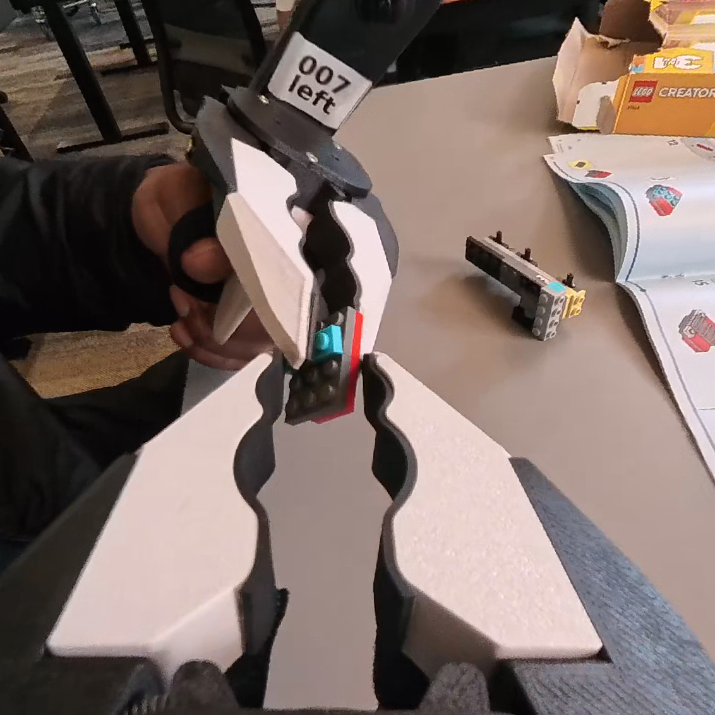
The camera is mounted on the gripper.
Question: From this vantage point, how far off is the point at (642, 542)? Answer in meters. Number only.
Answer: 0.216

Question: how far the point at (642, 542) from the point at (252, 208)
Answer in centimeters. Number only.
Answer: 20.5

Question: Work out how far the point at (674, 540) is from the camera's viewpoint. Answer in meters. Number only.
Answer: 0.215

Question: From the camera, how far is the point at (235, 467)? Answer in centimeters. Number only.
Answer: 8.9

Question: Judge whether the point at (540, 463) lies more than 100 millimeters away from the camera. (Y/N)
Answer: Y

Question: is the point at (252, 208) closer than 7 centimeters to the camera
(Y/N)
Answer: N

